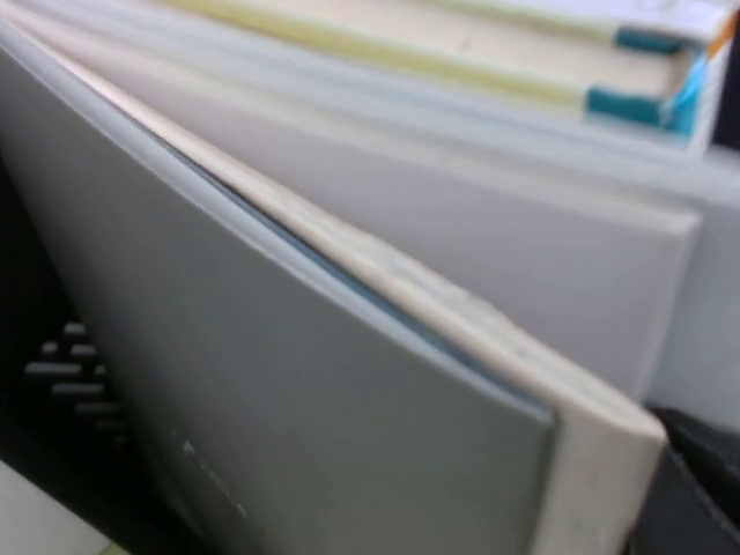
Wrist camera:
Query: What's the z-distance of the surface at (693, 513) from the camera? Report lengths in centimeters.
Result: 8.1 cm
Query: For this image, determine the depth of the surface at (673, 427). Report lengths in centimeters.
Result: 10.2 cm
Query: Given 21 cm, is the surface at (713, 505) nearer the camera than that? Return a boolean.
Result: True
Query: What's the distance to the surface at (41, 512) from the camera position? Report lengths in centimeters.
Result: 37.3 cm
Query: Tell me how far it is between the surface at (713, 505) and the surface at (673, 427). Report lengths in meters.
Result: 0.019 m
